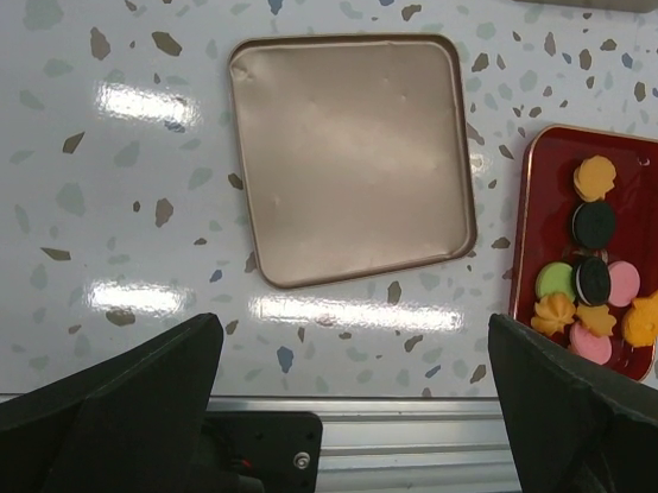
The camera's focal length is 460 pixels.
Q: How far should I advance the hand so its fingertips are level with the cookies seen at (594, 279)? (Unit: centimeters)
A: 17.7 centimeters
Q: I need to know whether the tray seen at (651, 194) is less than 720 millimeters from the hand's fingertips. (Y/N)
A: Y
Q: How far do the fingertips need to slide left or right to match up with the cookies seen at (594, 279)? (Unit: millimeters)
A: right by 209 millimeters
